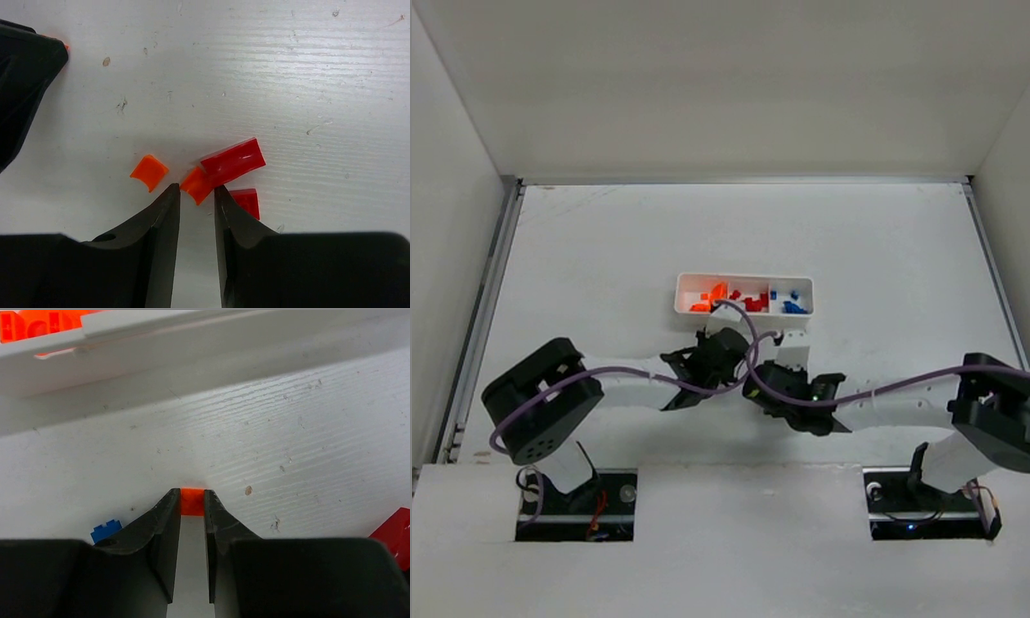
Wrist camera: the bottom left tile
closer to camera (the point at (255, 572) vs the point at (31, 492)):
the point at (255, 572)
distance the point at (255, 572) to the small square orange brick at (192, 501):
4.8 inches
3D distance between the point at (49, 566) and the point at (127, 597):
1.1 inches
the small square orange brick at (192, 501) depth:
6.0 inches
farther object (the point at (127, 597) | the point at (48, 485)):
the point at (48, 485)
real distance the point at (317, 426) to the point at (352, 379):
1.4 inches
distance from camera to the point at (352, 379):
6.2 inches
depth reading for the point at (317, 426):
6.2 inches
